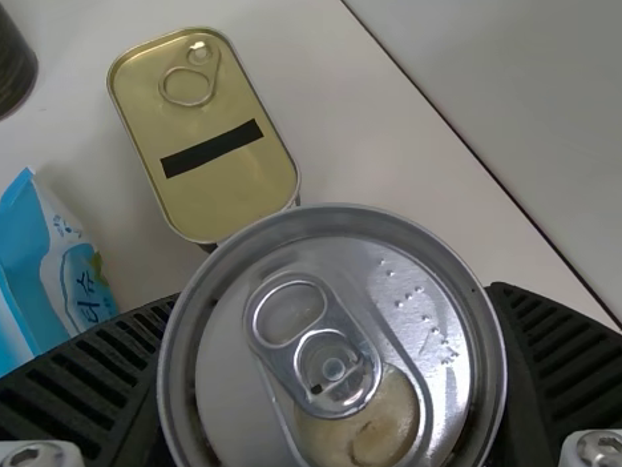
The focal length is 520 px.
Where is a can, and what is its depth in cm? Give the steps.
Location: (331, 378)
Edges: (158, 381), (505, 381)
Span in pixels = 505 - 158 = 347 px
Actual span ≈ 5.6 cm
Depth = focal length * actual span / span in pixels = 520 * 5.6 / 347 = 8.4 cm
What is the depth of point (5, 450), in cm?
6.4
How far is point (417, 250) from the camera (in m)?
0.092
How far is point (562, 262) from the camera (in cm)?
25.9
